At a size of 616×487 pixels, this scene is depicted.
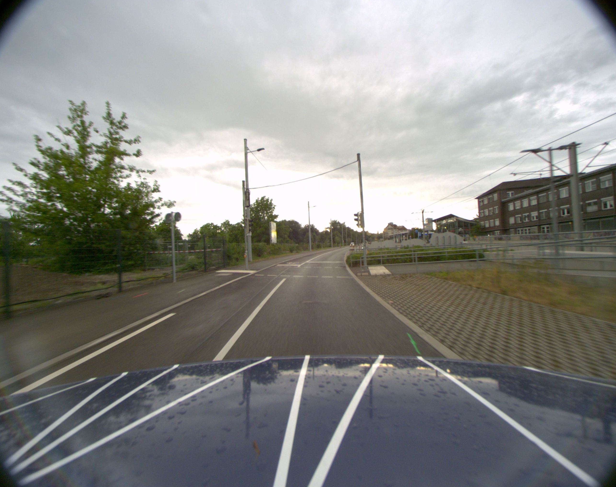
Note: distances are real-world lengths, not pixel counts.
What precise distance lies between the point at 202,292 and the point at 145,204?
12.1 meters

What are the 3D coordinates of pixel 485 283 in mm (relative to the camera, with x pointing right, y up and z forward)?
(5541, -1250, 6790)

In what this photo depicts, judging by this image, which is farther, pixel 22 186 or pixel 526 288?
pixel 22 186

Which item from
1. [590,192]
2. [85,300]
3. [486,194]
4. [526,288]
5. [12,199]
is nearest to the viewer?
[526,288]

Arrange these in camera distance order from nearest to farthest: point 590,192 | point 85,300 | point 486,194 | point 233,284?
point 85,300 < point 233,284 < point 590,192 < point 486,194

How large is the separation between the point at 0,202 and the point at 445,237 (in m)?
29.4

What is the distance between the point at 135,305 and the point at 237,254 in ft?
34.5

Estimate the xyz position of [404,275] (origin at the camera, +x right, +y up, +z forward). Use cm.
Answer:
(440, -148, 999)

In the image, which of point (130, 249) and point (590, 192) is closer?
point (130, 249)

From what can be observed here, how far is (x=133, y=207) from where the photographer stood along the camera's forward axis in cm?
1457

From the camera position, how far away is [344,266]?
15.6 meters

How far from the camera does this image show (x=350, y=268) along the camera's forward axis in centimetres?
1406

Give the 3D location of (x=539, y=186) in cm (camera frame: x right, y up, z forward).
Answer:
(6602, 1611, 6251)

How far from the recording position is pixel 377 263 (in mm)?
13902

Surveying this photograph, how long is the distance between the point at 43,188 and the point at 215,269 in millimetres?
13844

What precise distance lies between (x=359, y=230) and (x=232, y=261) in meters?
9.62

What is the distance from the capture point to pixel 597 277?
6.28m

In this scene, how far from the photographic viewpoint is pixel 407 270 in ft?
37.8

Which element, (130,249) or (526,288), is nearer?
(526,288)

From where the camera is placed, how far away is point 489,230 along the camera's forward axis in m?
70.4

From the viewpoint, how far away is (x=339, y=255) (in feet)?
96.3

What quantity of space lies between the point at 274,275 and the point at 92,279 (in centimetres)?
1119

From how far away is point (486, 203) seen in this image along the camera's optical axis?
236ft
